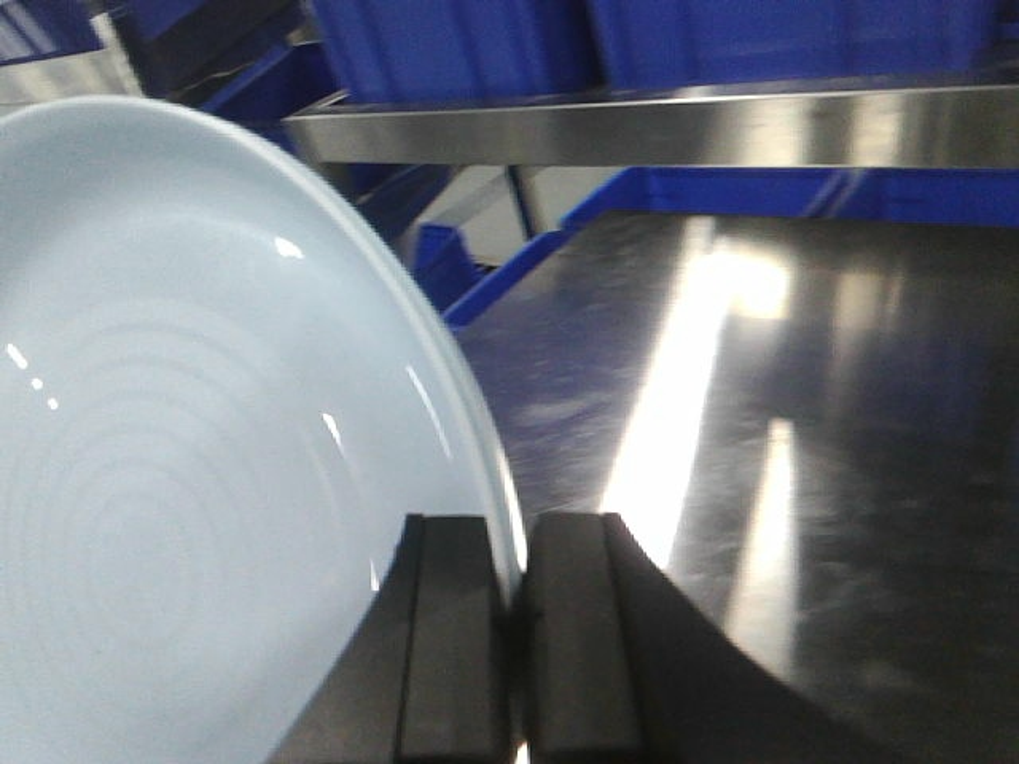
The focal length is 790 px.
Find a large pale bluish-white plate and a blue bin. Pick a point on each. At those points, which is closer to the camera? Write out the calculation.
Large pale bluish-white plate: pixel (234, 393), depth ≈ 15.2 cm
Blue bin: pixel (659, 43), depth ≈ 68.2 cm
Comparison: 15.2 < 68.2
Closer: large pale bluish-white plate
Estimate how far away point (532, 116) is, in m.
0.721
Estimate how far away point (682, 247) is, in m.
0.708
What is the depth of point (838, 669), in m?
0.350
